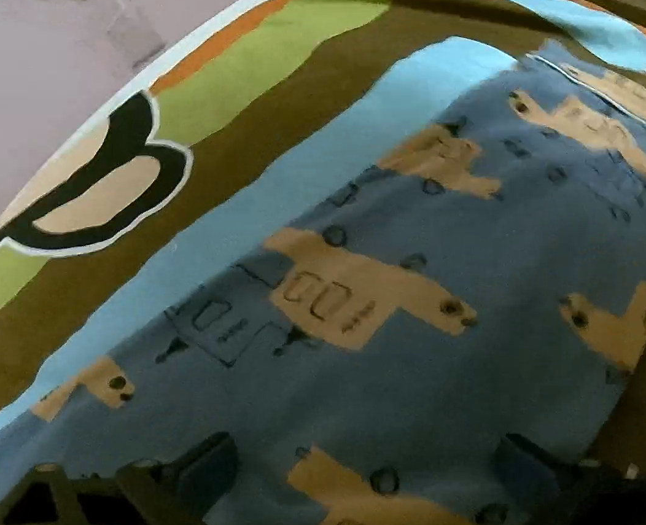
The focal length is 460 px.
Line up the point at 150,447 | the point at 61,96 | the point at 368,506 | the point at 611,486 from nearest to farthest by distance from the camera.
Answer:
the point at 611,486
the point at 368,506
the point at 150,447
the point at 61,96

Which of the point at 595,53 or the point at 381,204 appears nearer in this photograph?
the point at 381,204

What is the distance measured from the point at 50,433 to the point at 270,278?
0.12 m

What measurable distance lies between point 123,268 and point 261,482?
0.14 meters

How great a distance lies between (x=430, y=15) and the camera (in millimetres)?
321

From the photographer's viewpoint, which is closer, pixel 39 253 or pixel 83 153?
pixel 39 253

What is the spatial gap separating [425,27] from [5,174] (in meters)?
0.35

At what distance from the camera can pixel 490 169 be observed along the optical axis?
211 millimetres

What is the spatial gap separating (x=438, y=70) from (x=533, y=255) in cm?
15.5

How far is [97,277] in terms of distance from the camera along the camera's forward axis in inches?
8.70

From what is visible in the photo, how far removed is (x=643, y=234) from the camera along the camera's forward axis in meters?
0.18

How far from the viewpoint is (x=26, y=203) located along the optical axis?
0.27m

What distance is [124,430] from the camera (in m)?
0.16

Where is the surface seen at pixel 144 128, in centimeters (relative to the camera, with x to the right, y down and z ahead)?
(-12.8, -9.8, 30.1)

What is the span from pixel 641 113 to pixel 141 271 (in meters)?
0.31

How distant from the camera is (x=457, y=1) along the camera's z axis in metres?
0.31

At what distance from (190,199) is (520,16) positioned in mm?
283

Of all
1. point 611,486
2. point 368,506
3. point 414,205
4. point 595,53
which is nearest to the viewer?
point 611,486

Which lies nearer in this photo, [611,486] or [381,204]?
[611,486]

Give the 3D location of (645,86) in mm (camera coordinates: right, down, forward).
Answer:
(226, -138, 252)

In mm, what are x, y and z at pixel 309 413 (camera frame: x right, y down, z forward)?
(-5, 52, 153)

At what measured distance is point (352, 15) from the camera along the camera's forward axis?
0.34 metres

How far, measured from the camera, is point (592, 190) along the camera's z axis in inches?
7.66
